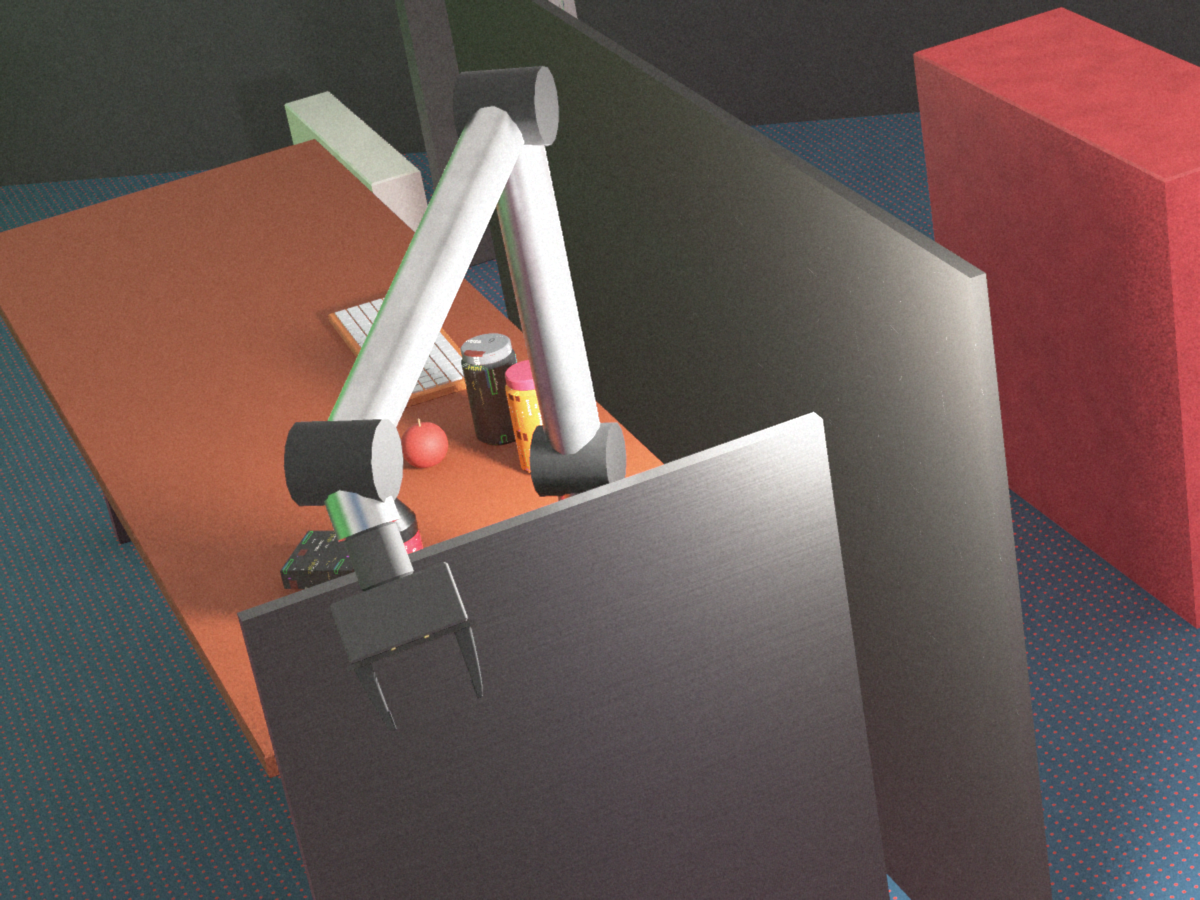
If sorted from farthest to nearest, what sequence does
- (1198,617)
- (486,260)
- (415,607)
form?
(486,260)
(1198,617)
(415,607)

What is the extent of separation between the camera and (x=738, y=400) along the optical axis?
3.928 metres

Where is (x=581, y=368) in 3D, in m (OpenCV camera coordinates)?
(-0.021, -0.091, 2.960)

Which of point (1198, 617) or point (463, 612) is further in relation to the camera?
point (1198, 617)

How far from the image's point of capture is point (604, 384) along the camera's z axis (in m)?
4.538

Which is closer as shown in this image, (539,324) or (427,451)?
(539,324)

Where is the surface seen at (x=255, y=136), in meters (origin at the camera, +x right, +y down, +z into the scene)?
(-0.921, -0.838, 7.108)

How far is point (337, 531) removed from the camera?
256.4 centimetres

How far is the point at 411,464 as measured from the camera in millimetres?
3482

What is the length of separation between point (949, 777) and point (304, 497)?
1.358 m

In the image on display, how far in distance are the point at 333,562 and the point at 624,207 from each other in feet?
3.561

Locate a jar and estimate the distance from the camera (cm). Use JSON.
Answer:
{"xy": [489, 386], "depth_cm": 347.0}

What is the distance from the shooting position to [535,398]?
336.3 cm

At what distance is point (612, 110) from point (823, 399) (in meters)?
0.685

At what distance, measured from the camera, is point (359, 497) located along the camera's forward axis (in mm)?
2549

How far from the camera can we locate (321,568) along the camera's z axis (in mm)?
3243

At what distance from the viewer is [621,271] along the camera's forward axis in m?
4.251

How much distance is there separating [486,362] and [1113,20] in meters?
3.465
